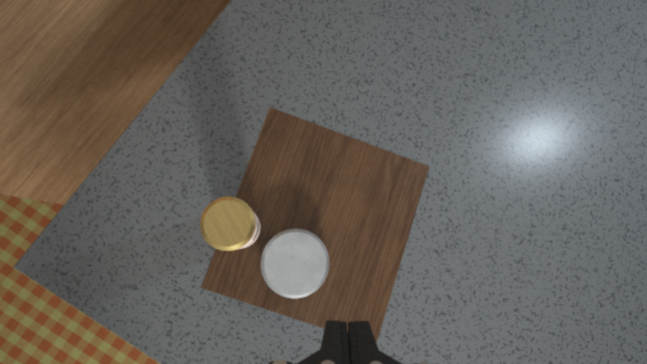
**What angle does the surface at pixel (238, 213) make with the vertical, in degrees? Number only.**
90

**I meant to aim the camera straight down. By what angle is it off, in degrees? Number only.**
11

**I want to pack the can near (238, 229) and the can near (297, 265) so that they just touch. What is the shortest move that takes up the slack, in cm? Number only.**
1.5

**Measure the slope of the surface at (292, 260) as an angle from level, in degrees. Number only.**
0

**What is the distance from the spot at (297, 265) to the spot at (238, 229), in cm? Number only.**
12.4

